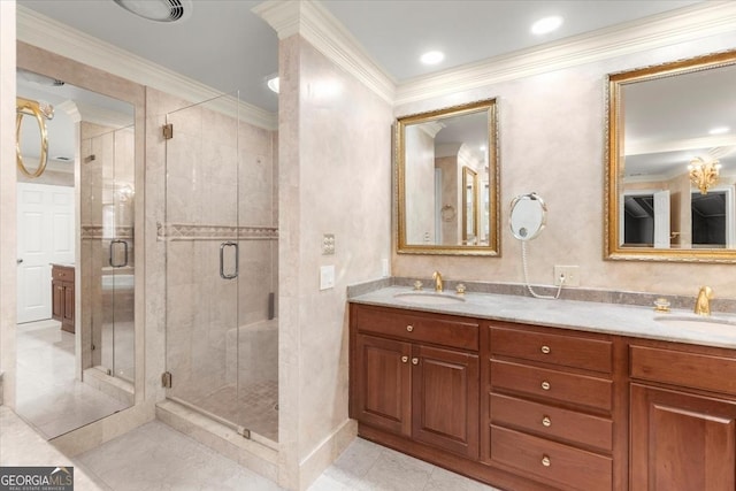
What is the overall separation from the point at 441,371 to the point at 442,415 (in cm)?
24

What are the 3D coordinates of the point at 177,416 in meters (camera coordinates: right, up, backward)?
(-1.27, -1.14, -2.25)

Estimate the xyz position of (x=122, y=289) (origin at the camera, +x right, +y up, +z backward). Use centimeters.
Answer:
(-165, -29, -227)

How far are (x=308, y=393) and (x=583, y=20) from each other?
2494 mm

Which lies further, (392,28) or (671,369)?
(392,28)

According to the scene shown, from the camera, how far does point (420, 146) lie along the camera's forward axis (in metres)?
2.56

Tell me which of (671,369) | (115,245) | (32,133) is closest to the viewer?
(671,369)

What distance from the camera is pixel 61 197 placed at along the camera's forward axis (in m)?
1.91

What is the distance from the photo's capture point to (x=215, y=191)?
280cm

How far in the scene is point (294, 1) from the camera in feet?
5.41

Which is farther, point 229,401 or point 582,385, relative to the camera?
point 229,401

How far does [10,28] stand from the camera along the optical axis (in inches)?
32.5

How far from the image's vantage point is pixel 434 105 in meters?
2.47

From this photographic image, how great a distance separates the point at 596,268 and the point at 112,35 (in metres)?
3.15

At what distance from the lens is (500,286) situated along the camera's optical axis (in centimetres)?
223

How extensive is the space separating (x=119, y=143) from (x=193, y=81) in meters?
0.75

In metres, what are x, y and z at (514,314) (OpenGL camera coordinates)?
(0.74, -0.35, -1.70)

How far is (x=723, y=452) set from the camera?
1272 mm

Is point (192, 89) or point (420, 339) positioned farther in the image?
point (192, 89)

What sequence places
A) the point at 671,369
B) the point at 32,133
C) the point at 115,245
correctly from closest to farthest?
the point at 671,369 → the point at 32,133 → the point at 115,245

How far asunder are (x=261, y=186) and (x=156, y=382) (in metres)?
1.64

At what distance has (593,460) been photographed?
4.89ft

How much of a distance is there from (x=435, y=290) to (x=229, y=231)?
178 cm
